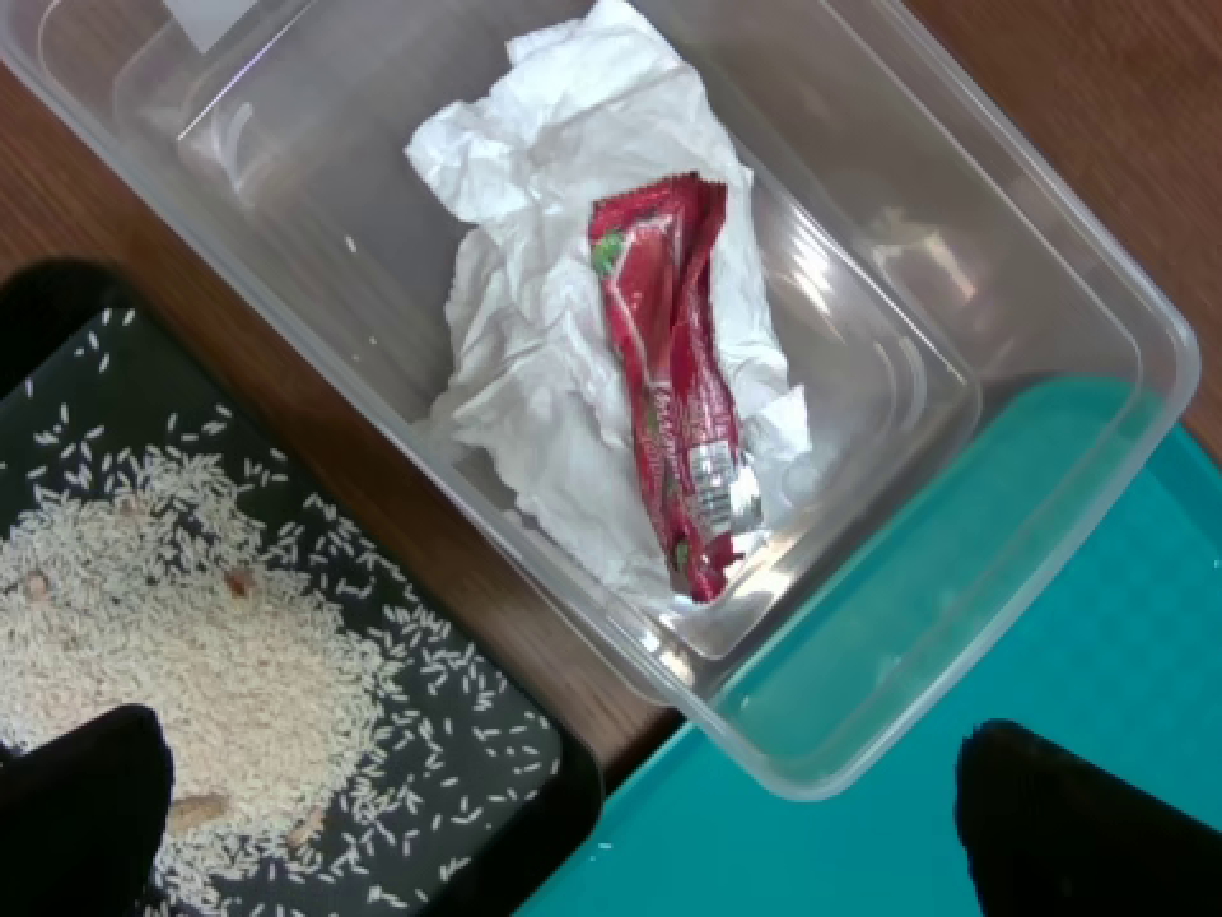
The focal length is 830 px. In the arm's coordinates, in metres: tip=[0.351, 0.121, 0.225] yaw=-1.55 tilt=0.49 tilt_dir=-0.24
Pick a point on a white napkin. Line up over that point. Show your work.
White napkin: pixel (591, 126)
Spot straight below the gripper: (486, 554)
Error right in the image ~ 0.033 m
Error up in the image ~ 0.153 m
Image right, in the arm's axes = (cos(yaw), sin(yaw)) = (cos(-1.55), sin(-1.55)) = (0.021, -1.000)
Image up, in the arm's axes = (-sin(yaw), cos(yaw)) = (1.000, 0.021)
Move = error right * image right + error up * image up = 0.033 * (0.021, -1.000) + 0.153 * (1.000, 0.021) = (0.154, -0.030) m
New position = tip + move = (0.351, 0.121) + (0.154, -0.030) = (0.505, 0.091) m
Length of the move = sqrt(0.154**2 + (-0.030)**2) = 0.157 m
Already lined up (within 0.02 m)? 0.157 >= 0.02, so no
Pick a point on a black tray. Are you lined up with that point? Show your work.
Black tray: pixel (64, 342)
Spot straight below the gripper: (486, 554)
Error right in the image ~ -0.156 m
Error up in the image ~ 0.077 m
Image right, in the arm's axes = (cos(yaw), sin(yaw)) = (cos(-1.55), sin(-1.55)) = (0.021, -1.000)
Image up, in the arm's axes = (-sin(yaw), cos(yaw)) = (1.000, 0.021)
Move = error right * image right + error up * image up = -0.156 * (0.021, -1.000) + 0.077 * (1.000, 0.021) = (0.074, 0.158) m
New position = tip + move = (0.351, 0.121) + (0.074, 0.158) = (0.425, 0.279) m
Length of the move = sqrt(0.074**2 + 0.158**2) = 0.174 m
Lined up (within 0.02 m)? 0.174 >= 0.02, so no
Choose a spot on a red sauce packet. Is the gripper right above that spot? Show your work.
Red sauce packet: pixel (653, 227)
Spot straight below the gripper: (486, 554)
Error right in the image ~ 0.050 m
Error up in the image ~ 0.113 m
Image right, in the arm's axes = (cos(yaw), sin(yaw)) = (cos(-1.55), sin(-1.55)) = (0.021, -1.000)
Image up, in the arm's axes = (-sin(yaw), cos(yaw)) = (1.000, 0.021)
Move = error right * image right + error up * image up = 0.050 * (0.021, -1.000) + 0.113 * (1.000, 0.021) = (0.114, -0.048) m
New position = tip + move = (0.351, 0.121) + (0.114, -0.048) = (0.465, 0.073) m
Length of the move = sqrt(0.114**2 + (-0.048)**2) = 0.124 m
Lined up (within 0.02 m)? 0.124 >= 0.02, so no
